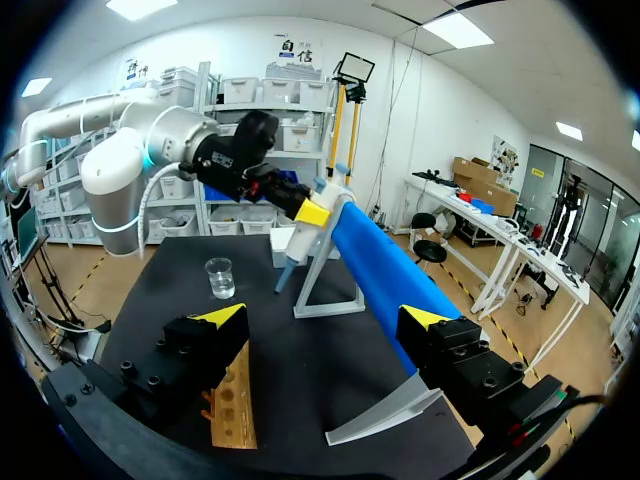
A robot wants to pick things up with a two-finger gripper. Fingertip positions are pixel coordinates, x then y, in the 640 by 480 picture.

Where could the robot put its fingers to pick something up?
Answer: [[204, 279], [237, 272]]

